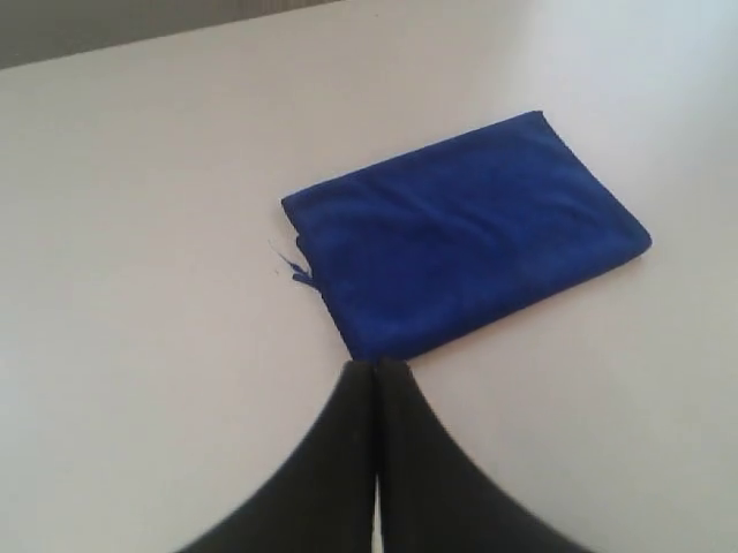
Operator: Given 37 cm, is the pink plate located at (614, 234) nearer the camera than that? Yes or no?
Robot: I don't see any pink plate in this image.
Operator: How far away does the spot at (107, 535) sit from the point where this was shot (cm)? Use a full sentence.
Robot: The spot at (107, 535) is at a depth of 37.4 cm.
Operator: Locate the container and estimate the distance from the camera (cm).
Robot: I can't find the container in this picture.
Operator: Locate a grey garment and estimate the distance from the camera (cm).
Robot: I can't tell, because I don't see any grey garment.
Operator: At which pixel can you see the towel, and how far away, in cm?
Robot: (462, 230), 51.1 cm
